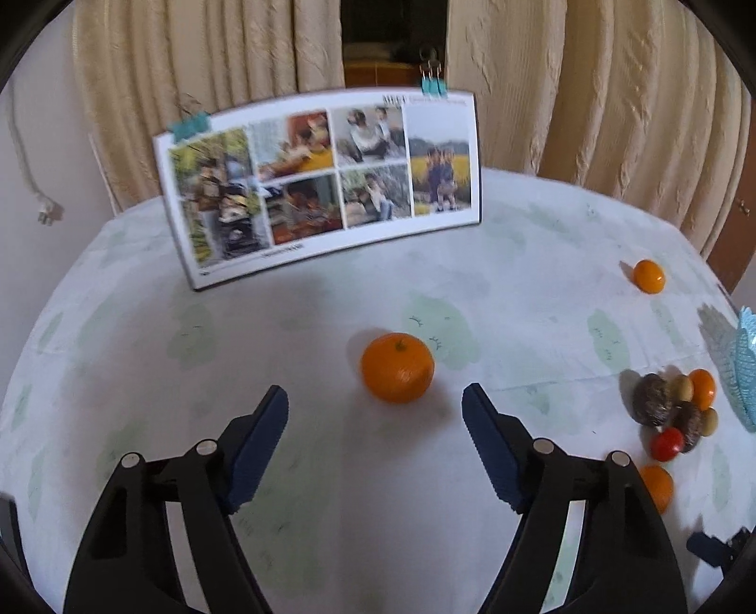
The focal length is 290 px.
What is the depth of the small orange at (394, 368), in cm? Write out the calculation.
True size ≈ 3.9 cm
Endpoints: (361, 368), (434, 368)
Apparent size = 434 - 361 = 73 px
Distance = focal length · true size / apparent size = 290 · 3.9 / 73 = 15.5 cm
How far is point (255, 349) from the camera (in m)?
0.185
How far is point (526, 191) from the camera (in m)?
0.333
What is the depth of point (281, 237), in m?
0.230
